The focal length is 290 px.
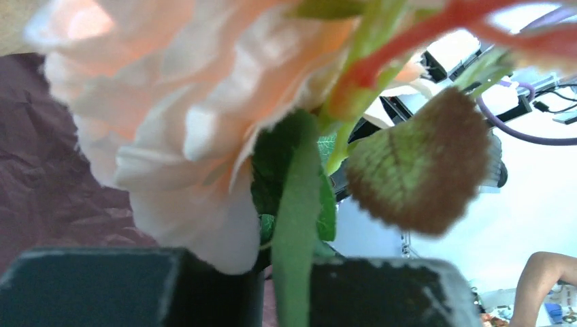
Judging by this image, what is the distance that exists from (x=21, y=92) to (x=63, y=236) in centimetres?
18.9

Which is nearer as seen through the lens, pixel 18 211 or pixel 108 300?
pixel 108 300

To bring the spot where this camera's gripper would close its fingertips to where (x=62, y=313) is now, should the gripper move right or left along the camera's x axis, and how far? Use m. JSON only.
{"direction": "left", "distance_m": 0.017}

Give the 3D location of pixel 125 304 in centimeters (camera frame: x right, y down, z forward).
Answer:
(-1.7, 1.5, 3.0)

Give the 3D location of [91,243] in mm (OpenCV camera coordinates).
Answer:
(-249, 99, 369)

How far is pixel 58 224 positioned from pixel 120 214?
0.069 m

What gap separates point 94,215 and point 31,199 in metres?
0.068

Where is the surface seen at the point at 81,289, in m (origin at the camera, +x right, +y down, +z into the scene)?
(-0.022, 0.013, 0.031)

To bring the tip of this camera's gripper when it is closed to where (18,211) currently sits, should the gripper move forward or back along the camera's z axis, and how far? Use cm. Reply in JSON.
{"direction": "forward", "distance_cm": 18.0}

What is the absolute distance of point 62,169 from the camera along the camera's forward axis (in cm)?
37.3

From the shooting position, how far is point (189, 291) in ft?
0.111

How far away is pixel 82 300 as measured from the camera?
31mm

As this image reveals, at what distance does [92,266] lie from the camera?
0.033 meters

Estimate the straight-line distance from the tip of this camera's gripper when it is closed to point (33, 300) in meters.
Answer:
0.121

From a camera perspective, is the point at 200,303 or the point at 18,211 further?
the point at 18,211

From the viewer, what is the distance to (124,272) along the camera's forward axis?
0.032m

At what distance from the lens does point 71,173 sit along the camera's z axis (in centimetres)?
37.9

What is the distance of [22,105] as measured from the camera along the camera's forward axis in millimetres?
365

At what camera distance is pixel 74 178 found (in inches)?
14.92

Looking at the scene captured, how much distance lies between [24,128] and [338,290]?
47.2 cm

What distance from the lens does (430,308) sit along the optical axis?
30 millimetres

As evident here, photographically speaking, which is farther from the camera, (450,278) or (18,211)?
(18,211)

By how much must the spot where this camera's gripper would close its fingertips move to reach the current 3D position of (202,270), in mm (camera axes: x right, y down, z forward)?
(-5, -3, -110)

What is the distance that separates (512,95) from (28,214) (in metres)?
0.661
